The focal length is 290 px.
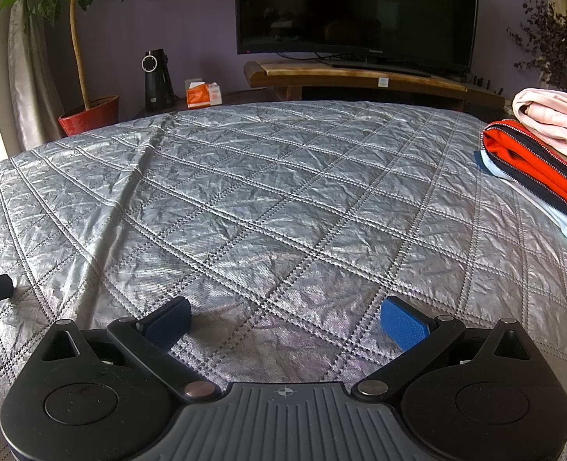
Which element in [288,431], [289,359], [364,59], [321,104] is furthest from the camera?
[364,59]

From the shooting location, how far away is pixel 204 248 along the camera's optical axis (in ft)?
0.649

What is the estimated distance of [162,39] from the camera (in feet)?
3.413

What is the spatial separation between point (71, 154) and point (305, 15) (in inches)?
36.49

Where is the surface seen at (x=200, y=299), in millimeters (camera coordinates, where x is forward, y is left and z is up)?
(164, 49, -40)

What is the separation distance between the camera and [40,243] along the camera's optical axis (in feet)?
0.666

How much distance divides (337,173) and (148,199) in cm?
18.4

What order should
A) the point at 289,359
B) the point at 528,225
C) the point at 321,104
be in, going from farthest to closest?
1. the point at 321,104
2. the point at 528,225
3. the point at 289,359

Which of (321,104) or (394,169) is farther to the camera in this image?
(321,104)

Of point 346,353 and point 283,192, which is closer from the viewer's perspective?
point 346,353

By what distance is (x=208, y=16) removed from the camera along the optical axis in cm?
102.5

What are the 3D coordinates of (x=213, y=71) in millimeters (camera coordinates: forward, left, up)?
(1188, 324, 737)

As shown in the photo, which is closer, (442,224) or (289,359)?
(289,359)

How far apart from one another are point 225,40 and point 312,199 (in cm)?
124.1

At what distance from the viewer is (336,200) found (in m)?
0.245

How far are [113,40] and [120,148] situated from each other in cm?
111.9

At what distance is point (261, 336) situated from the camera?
14.5cm

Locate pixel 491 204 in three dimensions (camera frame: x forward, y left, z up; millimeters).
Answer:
(244, -213, 28)

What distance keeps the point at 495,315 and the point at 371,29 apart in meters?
1.167

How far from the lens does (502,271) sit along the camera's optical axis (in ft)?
0.568

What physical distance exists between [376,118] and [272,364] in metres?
0.423

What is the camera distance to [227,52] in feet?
3.762

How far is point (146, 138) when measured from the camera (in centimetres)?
37.8
